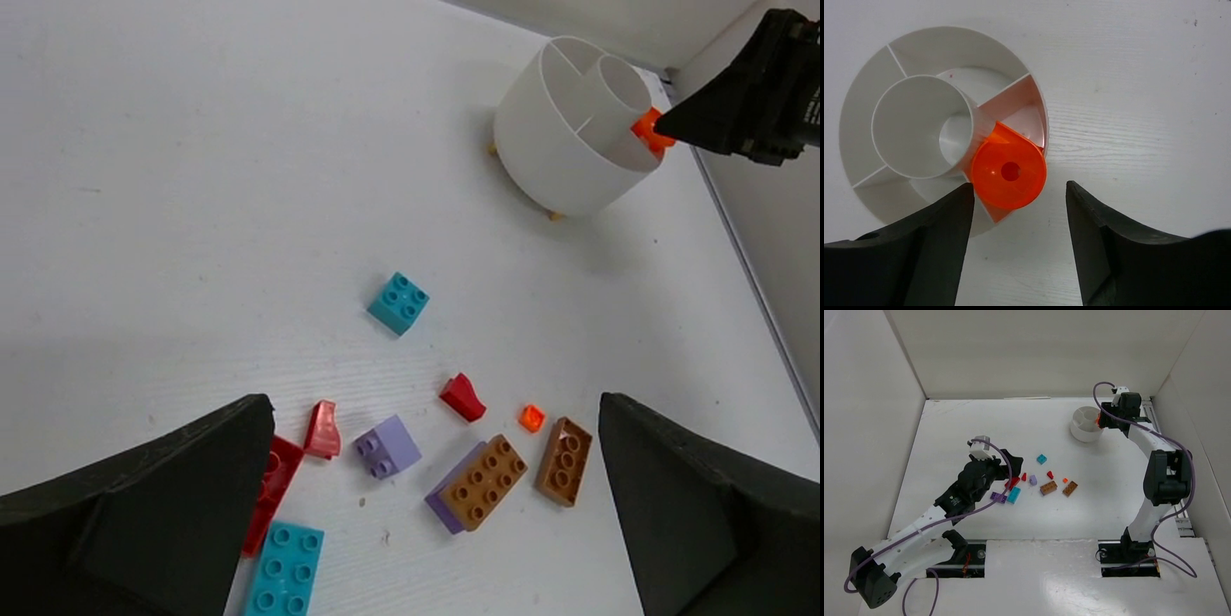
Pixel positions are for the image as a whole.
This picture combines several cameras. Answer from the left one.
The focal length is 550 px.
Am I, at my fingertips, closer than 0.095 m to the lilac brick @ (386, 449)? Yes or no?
No
